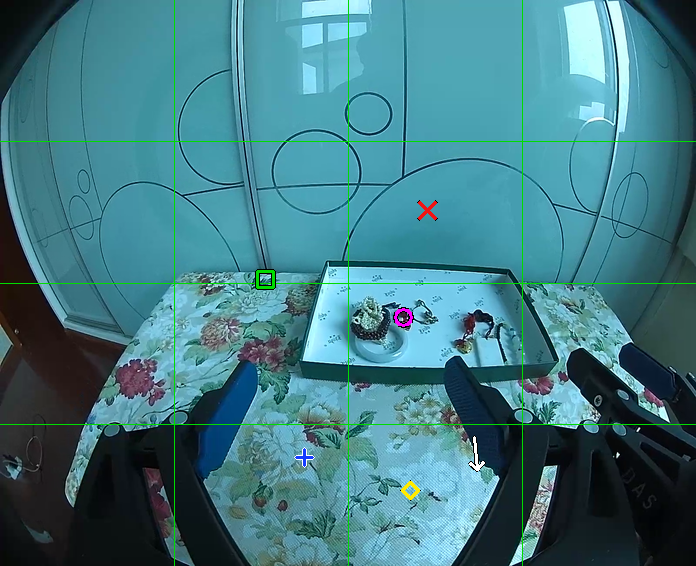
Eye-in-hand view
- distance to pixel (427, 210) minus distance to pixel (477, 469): 231 mm
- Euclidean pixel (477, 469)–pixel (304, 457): 180 mm
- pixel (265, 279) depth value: 474 mm
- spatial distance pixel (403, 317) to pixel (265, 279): 262 mm
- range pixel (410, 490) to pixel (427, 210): 415 mm
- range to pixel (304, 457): 230 mm
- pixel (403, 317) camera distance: 368 mm
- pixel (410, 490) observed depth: 199 mm
